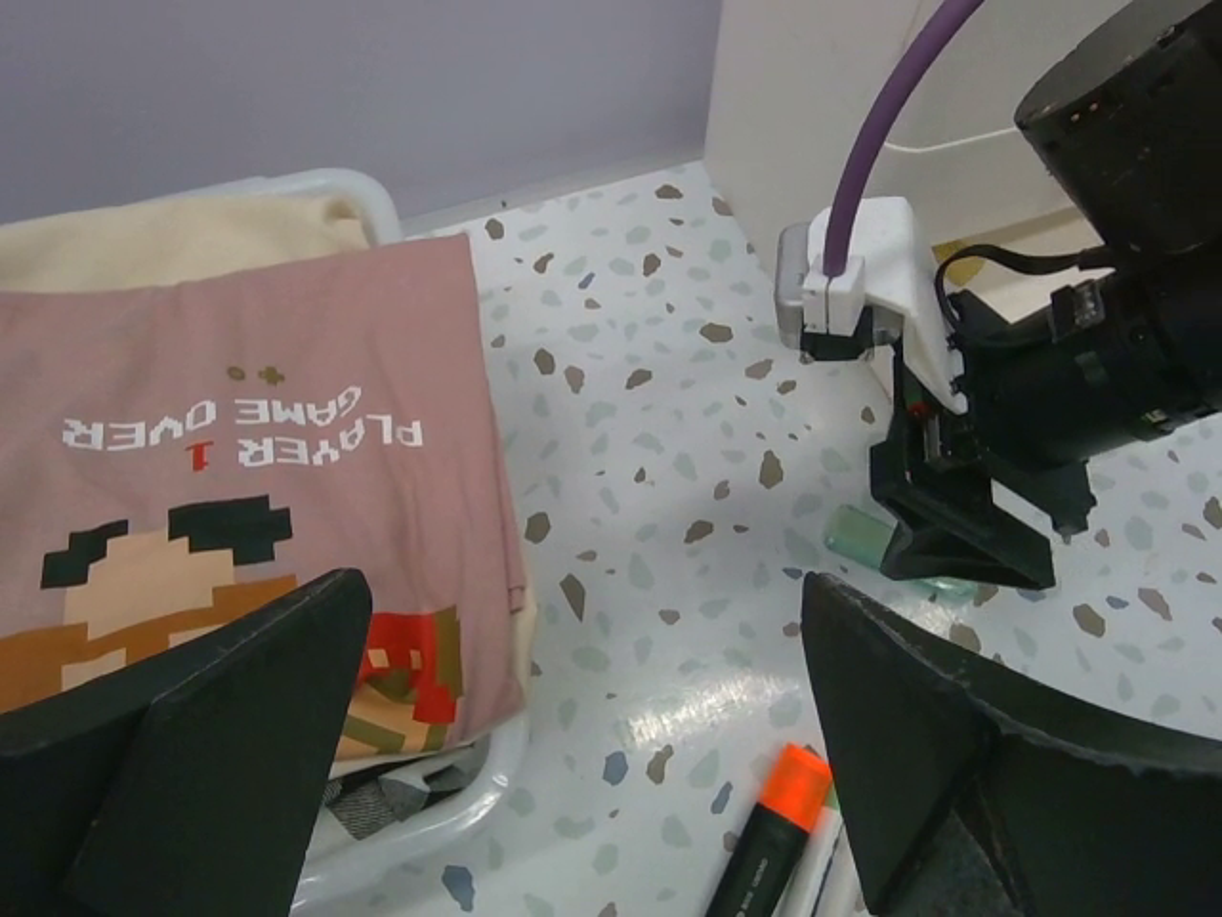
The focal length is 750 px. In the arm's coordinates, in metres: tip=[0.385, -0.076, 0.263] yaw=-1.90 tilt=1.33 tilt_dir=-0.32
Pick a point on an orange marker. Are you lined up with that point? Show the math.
Orange marker: at (783, 820)
Going straight down, the gripper lands at: (613, 749)
Gap right in the picture ≈ 0.079 m
Gap up in the picture ≈ -0.033 m
Picture right, in the arm's axes = (cos(yaw), sin(yaw)) = (cos(-1.90), sin(-1.90)) = (-0.323, -0.946)
Picture up, in the arm's axes = (-sin(yaw), cos(yaw)) = (0.946, -0.323)
Move = gap right * picture right + gap up * picture up = 0.079 * (-0.323, -0.946) + (-0.033) * (0.946, -0.323) = (-0.057, -0.064) m
Target = tip + move = (0.385, -0.076) + (-0.057, -0.064) = (0.328, -0.140) m
Length of the move = sqrt((-0.057)^2 + (-0.064)^2) = 0.086 m
Lined up (within 0.02 m)? 0.086 >= 0.02, so no
